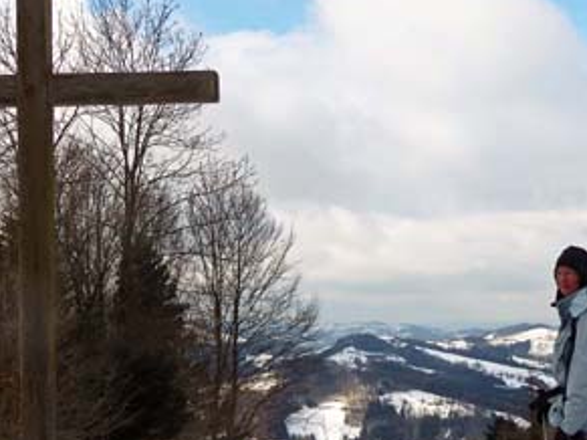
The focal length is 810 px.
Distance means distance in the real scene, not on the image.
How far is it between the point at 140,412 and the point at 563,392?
49.8 ft

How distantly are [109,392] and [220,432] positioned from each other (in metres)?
7.89

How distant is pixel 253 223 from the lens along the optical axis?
27095 millimetres

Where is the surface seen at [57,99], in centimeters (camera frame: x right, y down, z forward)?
(-140, -71, 508)

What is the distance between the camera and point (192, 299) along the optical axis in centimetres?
2582

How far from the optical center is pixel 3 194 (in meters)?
18.9

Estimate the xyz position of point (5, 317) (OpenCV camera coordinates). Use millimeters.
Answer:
(-4446, 1542, 12919)

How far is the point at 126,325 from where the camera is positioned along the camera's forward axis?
2088cm

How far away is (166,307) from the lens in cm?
2308

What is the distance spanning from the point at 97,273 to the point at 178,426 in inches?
189

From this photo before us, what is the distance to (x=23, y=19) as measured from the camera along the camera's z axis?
5.13m

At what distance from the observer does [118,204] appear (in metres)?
23.1

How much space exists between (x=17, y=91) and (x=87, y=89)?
420mm

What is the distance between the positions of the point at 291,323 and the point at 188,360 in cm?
494

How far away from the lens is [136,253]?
888 inches

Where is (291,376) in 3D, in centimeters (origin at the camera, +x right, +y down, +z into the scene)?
(-5, 522, 2678)

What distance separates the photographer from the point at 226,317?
2650 cm

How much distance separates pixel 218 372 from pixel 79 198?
7652 millimetres
